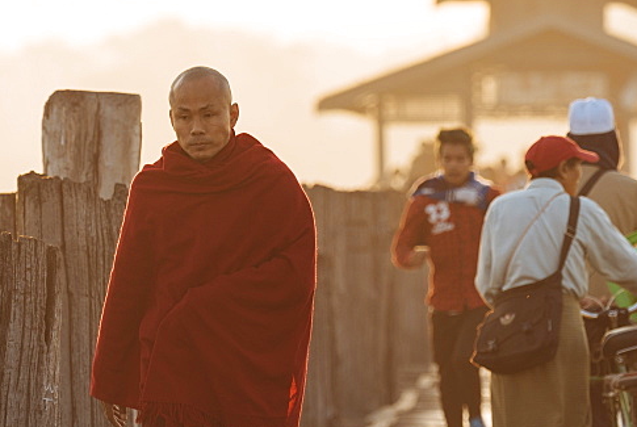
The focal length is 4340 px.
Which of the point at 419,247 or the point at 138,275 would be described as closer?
the point at 138,275

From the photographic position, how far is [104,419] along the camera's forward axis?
1603 centimetres

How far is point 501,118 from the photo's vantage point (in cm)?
7472

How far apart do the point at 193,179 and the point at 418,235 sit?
31.8ft

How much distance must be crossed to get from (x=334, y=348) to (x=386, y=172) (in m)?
40.3

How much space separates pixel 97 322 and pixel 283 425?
2.81 meters

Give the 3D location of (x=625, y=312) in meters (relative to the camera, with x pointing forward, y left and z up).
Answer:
(18.58, -1.32, -0.42)

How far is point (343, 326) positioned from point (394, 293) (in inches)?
245

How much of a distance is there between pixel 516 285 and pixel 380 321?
14754mm

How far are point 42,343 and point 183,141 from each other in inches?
29.6

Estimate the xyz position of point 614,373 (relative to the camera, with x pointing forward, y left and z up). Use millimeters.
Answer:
(18455, -1258, -682)

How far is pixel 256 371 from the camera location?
13.4m

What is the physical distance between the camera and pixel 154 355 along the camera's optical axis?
520 inches

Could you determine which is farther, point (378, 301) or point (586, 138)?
point (378, 301)

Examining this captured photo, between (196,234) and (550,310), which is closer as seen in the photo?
(196,234)

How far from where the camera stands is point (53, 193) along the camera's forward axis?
15.8m

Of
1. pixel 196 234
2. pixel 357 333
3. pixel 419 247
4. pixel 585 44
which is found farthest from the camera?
pixel 585 44

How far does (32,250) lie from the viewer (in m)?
13.2

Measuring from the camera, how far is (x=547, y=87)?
6896cm

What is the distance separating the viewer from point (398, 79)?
68.0 metres

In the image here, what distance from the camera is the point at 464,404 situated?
23839 mm

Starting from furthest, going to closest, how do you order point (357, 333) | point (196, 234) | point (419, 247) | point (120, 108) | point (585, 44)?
point (585, 44)
point (357, 333)
point (419, 247)
point (120, 108)
point (196, 234)

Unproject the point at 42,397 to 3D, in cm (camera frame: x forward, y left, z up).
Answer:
(1331, 84, -56)
